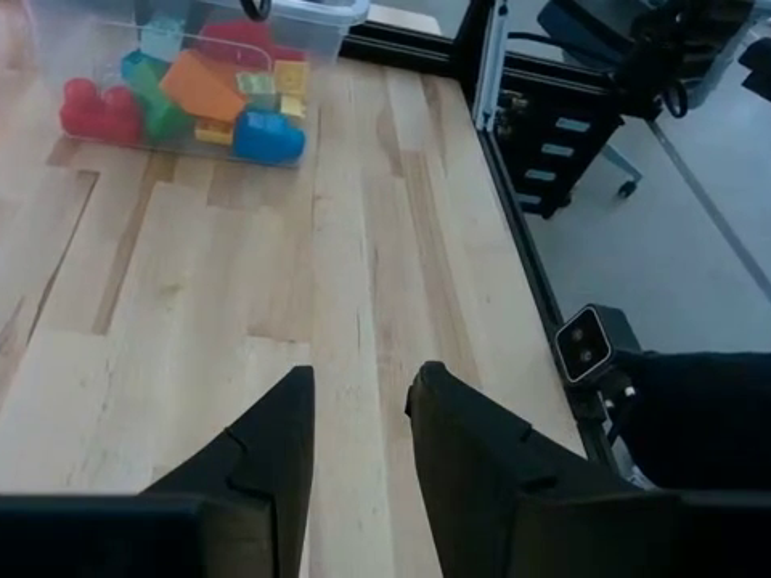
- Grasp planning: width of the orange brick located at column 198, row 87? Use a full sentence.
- The orange brick located at column 198, row 87 measures 6.0 cm across.
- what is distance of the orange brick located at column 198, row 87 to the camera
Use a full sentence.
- Seen from the camera, the orange brick located at column 198, row 87 lies at a depth of 40.9 cm.
